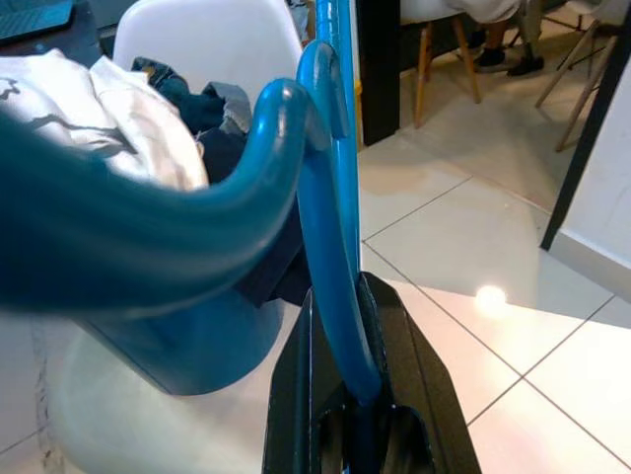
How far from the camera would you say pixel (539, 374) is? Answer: 84.2 cm
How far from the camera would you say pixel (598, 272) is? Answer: 94.3 cm
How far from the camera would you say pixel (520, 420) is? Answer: 79.3 cm
